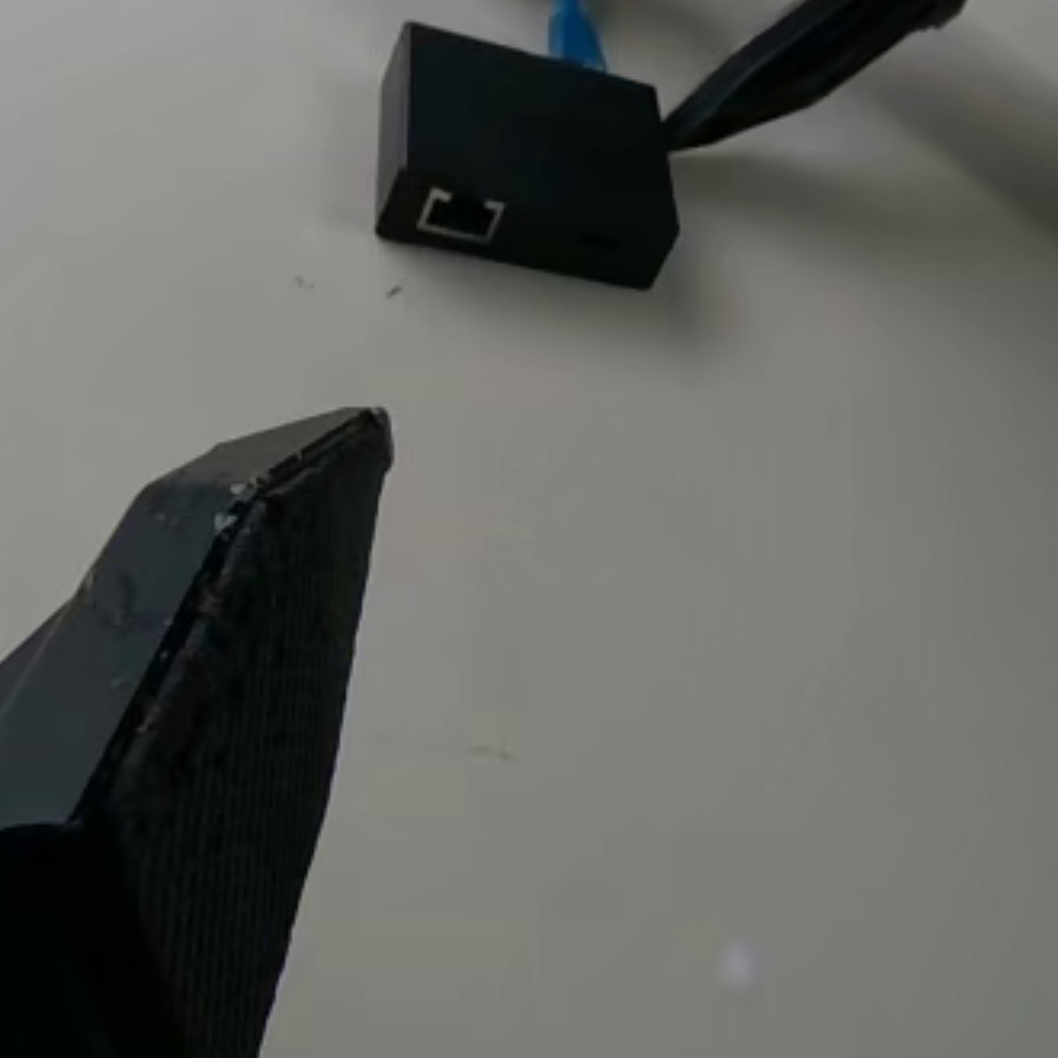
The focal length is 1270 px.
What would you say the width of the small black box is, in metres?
0.059 m
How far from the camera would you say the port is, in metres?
0.240 m
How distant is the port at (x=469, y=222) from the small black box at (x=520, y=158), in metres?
0.017 m
